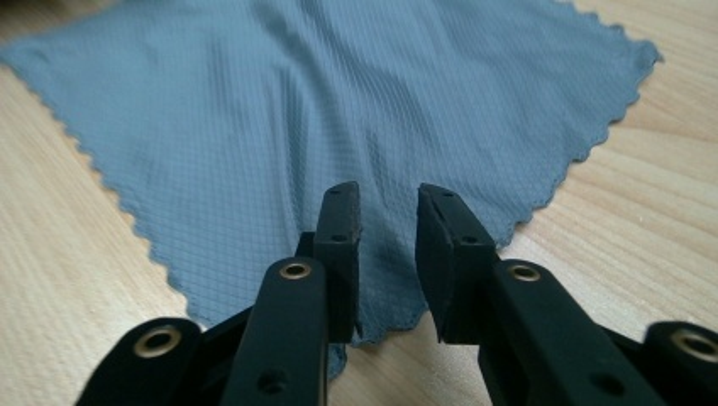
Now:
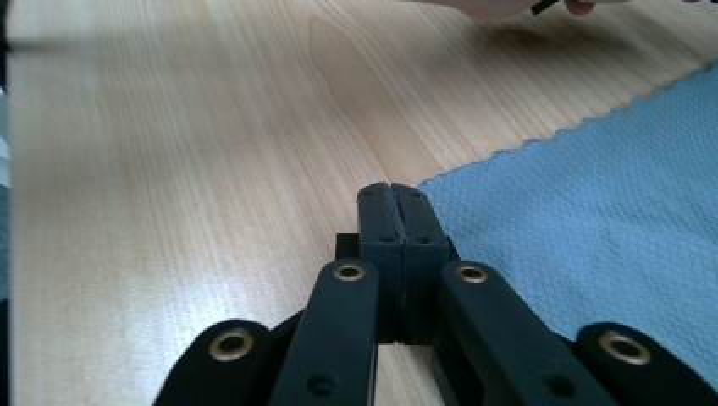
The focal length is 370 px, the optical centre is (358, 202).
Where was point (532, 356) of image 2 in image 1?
on the gripper
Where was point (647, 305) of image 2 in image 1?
[230, 27]
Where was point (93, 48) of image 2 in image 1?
out of view
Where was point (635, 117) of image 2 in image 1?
out of view
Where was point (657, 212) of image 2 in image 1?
out of view
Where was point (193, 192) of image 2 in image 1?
out of view
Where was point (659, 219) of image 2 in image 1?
out of view
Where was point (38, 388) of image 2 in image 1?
out of view
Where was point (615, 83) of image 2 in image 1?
out of view
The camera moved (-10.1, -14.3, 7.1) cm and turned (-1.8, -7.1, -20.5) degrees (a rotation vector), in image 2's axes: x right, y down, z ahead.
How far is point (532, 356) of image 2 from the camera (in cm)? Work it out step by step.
Same point in image 1: it moves with the camera, so can't triangulate
Depth ≈ 5.2 cm
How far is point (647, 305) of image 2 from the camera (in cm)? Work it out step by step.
Same point in image 1: (230, 27)
Lens distortion: small
With the camera's turn undone = (230, 27) rotated by (1.8, 7.1, 20.5) degrees = (347, -9)
Shift in y = -9 - 305 = -314 px
Pixels from centre = -9 - 202 = -211 px
Depth = (focal length · move down - pixels from centre · move ahead) / shift = (370 · (-14.3) - (-211) · 7.1) / (-314) = (-5291 - (-1498.1)) / (-314) = -3792.9 / (-314) = 12.1 cm
